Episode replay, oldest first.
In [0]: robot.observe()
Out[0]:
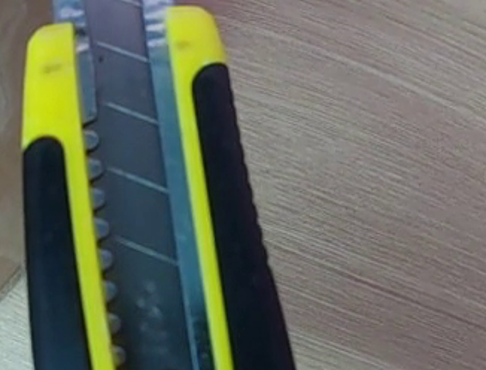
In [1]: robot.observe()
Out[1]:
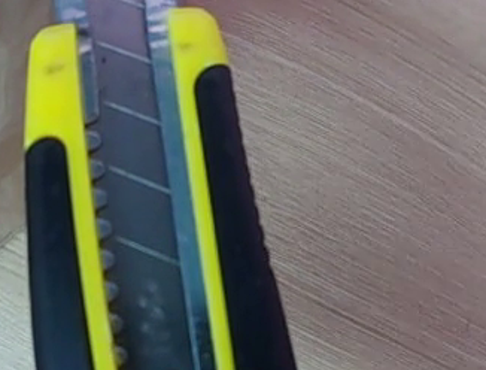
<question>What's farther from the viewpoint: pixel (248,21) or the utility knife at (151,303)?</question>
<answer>pixel (248,21)</answer>
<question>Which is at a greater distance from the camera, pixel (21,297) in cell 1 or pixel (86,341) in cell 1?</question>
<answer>pixel (21,297) in cell 1</answer>
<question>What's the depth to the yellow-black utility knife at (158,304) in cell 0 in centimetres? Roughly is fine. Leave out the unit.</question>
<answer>8</answer>
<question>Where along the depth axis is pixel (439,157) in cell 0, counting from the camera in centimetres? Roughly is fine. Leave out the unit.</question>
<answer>27</answer>
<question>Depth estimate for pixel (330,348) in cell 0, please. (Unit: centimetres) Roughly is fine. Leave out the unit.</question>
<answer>25</answer>
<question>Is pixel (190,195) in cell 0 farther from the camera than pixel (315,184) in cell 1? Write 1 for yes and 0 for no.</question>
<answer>0</answer>
